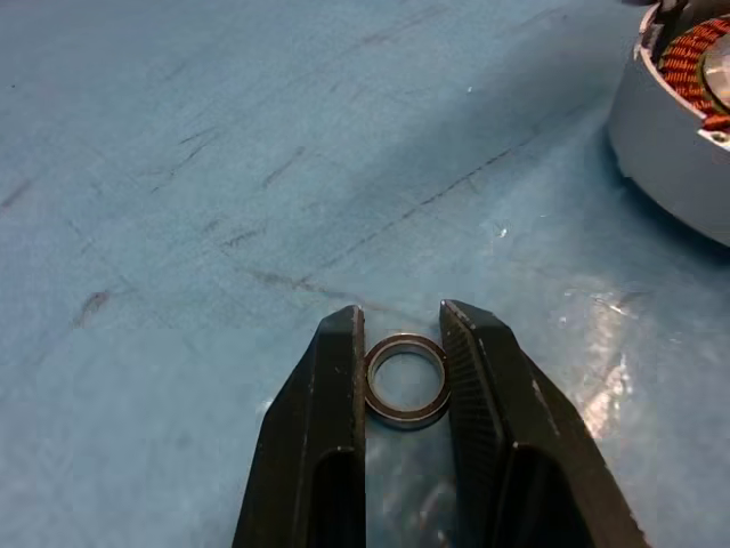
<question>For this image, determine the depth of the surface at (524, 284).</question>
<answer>4.3 inches</answer>
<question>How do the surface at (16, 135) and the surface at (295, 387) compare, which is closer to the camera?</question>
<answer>The surface at (295, 387)</answer>
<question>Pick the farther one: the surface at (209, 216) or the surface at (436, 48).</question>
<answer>The surface at (436, 48)</answer>
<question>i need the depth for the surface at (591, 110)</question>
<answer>5.7 inches</answer>
